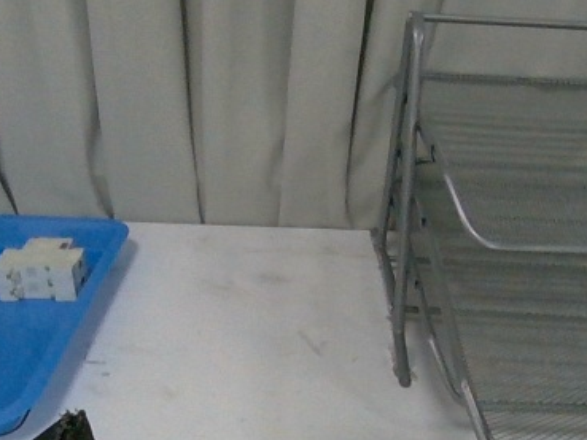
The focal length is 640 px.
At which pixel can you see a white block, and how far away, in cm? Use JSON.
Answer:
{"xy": [40, 269], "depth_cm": 59.8}

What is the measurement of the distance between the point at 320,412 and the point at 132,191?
1.197ft

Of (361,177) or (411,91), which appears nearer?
(411,91)

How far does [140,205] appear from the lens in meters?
0.729

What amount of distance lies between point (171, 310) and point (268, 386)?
0.141m

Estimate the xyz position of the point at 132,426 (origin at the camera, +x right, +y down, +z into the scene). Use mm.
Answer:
(-118, 152, 451)

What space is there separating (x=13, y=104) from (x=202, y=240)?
9.65 inches

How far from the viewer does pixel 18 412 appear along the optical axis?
424mm

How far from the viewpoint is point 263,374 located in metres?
0.511

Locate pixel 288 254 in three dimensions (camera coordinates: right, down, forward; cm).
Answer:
(-0.6, 4.0, 70.2)

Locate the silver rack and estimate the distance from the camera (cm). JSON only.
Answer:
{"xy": [409, 199], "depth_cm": 51.9}

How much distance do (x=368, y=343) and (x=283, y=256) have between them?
0.576 feet

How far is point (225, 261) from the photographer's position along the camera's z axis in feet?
2.243

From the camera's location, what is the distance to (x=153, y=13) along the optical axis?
2.052 ft

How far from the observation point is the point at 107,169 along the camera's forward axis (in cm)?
70.5

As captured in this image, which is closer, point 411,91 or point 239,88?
point 411,91

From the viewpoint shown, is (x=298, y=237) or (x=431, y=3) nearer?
(x=431, y=3)

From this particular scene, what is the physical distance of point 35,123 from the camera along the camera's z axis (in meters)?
0.684

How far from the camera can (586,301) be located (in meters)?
0.617
